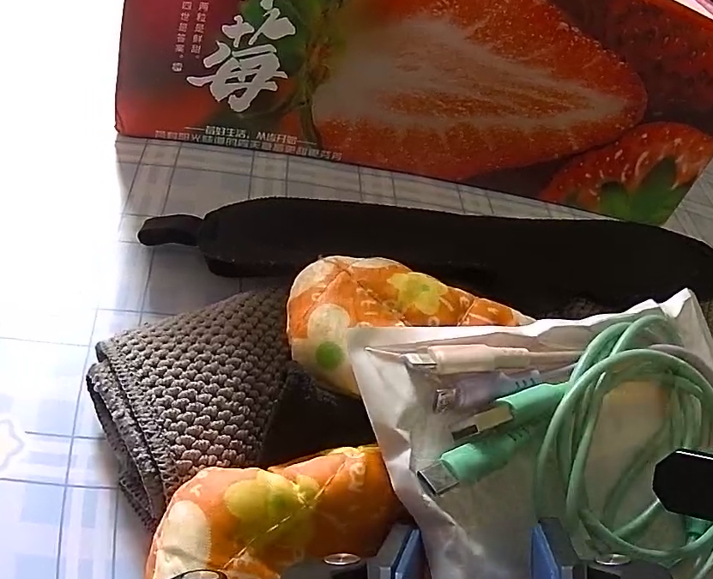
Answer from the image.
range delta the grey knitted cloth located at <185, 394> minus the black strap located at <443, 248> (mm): -89
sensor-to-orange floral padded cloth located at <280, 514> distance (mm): 135
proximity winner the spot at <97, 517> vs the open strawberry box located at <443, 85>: spot at <97, 517>
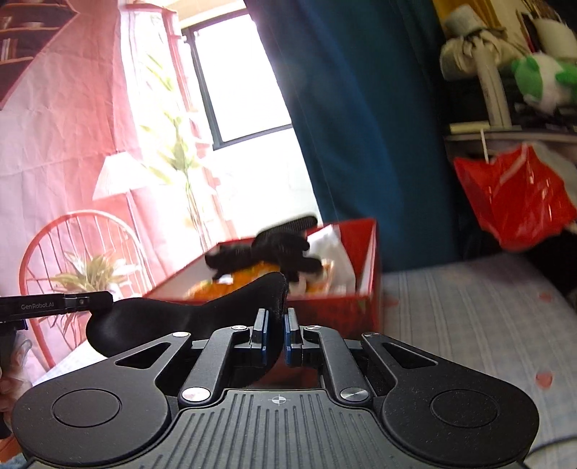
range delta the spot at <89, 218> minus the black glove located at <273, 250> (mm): 245
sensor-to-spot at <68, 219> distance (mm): 529
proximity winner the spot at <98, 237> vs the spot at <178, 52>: spot at <98, 237>
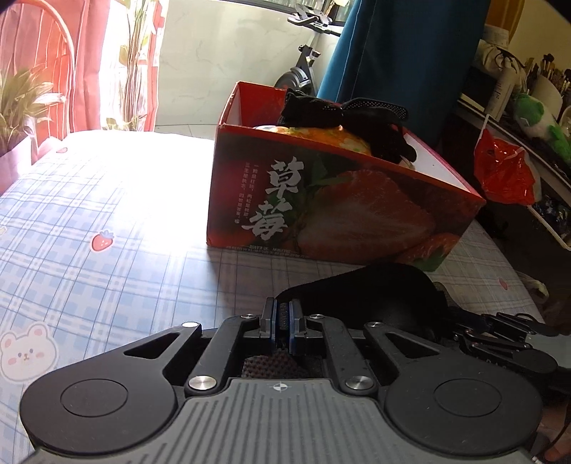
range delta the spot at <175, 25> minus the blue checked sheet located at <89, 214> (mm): 997
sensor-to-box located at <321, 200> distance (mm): 238
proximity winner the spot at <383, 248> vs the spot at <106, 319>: spot at <106, 319>
